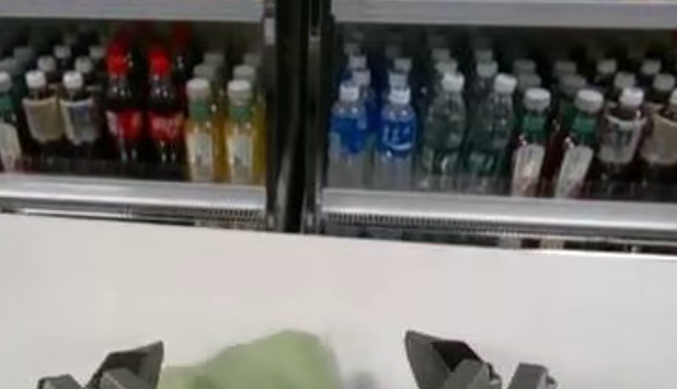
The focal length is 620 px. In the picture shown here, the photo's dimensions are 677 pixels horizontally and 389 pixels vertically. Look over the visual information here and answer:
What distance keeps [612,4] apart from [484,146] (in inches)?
10.85

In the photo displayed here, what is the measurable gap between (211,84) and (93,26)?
0.330 m

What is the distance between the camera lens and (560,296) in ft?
0.916

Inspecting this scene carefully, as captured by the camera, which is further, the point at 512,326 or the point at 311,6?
the point at 311,6

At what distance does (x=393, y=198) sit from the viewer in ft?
3.528

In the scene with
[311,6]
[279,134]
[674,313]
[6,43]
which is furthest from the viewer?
[6,43]

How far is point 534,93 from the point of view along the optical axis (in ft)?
3.379

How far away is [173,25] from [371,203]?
0.503 m

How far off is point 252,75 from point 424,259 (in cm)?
83.6

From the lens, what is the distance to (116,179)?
1061mm

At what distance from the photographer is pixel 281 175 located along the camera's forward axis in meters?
1.051

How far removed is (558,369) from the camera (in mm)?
244

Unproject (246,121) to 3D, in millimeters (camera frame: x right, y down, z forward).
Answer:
(-161, -124, 1055)

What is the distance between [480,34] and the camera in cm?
118.1

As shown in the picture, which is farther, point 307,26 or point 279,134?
point 279,134

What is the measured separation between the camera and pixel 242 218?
1078 millimetres

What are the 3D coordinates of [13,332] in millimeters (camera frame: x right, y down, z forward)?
(-135, 57, 240)

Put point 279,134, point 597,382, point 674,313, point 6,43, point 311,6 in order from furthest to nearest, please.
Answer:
point 6,43 → point 279,134 → point 311,6 → point 674,313 → point 597,382

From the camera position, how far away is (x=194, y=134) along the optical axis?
1.061 m

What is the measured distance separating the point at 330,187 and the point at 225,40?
1.175ft

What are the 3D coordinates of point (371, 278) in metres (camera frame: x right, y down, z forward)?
(0.014, 0.038, 0.281)

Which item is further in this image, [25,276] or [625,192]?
[625,192]

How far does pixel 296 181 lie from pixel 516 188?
0.377 m
